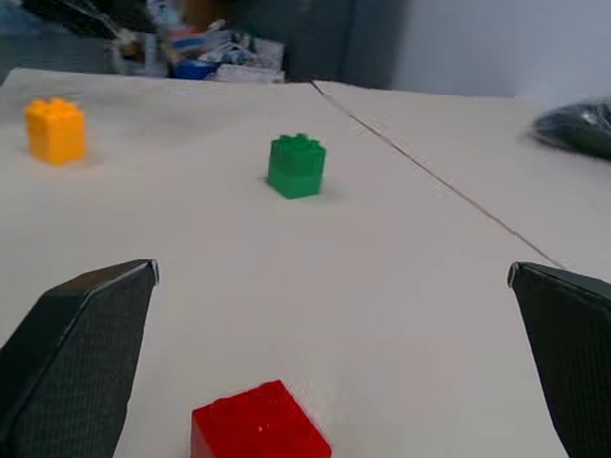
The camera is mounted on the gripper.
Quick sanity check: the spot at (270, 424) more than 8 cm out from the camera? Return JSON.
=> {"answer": true}
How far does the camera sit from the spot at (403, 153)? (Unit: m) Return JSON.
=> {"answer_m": 0.518}
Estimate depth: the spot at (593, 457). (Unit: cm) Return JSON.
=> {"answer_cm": 7.3}
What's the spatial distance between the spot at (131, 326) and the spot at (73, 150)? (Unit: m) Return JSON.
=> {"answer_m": 0.340}
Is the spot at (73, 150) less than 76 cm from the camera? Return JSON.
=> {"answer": true}
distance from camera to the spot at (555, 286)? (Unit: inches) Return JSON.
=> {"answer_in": 3.3}
